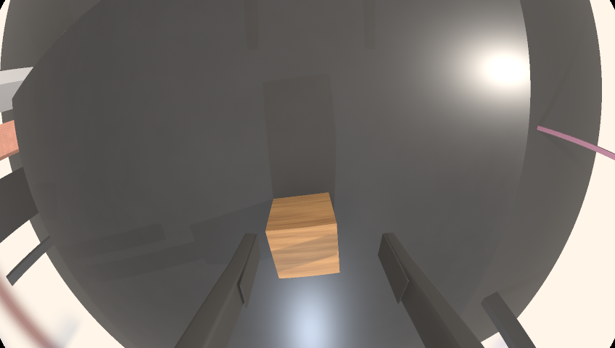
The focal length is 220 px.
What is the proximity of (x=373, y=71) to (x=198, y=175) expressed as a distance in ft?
0.56

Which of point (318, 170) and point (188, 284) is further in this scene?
point (188, 284)

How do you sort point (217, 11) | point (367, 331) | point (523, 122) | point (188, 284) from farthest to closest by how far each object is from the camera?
point (367, 331) → point (188, 284) → point (523, 122) → point (217, 11)

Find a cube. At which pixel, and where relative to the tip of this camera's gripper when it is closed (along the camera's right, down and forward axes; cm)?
(303, 235), offset (-1.1, -0.2, 1.7)

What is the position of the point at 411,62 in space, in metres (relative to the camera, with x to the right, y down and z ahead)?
(0.084, -0.090, 0.145)

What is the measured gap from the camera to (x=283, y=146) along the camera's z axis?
169 mm

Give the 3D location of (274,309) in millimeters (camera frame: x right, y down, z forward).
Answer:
(-43, 175, 242)

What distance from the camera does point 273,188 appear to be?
0.593 ft

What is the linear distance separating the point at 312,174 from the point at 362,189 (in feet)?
0.15

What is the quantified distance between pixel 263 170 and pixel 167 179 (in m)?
0.10

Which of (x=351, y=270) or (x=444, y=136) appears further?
(x=351, y=270)

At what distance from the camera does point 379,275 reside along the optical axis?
224 mm

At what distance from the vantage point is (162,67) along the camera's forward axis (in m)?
0.14

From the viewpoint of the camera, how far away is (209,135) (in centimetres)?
16.3

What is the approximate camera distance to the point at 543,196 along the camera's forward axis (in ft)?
4.09

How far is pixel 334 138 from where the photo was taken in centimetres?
16.7

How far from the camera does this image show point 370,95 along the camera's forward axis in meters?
0.15

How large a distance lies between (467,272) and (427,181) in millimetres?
197
